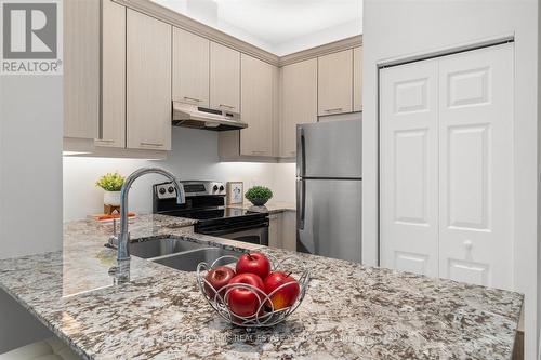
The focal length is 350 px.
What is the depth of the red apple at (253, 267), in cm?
85.9
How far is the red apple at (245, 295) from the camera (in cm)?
73.4
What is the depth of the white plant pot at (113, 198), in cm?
271.3
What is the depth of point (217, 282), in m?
0.811
